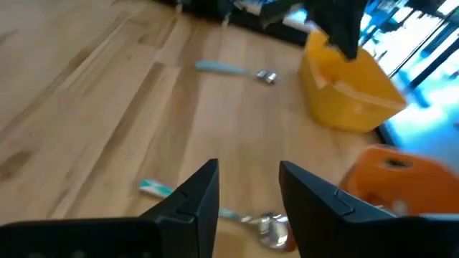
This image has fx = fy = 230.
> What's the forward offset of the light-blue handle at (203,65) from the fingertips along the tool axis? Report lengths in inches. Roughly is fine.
13 inches.
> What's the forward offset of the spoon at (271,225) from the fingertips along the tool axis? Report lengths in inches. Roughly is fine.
4 inches.
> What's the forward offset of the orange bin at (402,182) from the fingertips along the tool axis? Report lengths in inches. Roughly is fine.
6 inches.
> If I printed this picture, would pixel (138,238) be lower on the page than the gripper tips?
Yes.
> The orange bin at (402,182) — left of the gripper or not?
No.
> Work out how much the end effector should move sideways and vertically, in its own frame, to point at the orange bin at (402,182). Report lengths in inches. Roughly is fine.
Right 8 inches and down 4 inches.
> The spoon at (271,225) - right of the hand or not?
Yes.
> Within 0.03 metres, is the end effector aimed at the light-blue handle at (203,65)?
No.
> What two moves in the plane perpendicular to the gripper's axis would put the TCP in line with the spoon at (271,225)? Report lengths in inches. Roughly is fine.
Right 1 inch and down 5 inches.
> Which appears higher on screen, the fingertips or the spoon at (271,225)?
In the picture, the fingertips appear higher than the spoon at (271,225).
